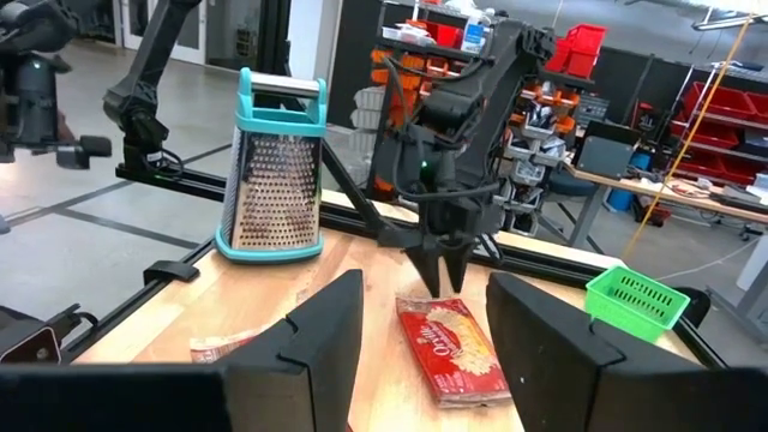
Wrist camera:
If the picture were reflected across its vertical centre line, is the teal handle then to the right or left of the packet seen at column 454, row 348?
1) right
2) left
Answer:
1) right
Tap the packet seen at column 454, row 348 on its side farthest from the teal handle. Does it scoot left or right as the camera sees it?
1) left
2) right
Answer:
1) left
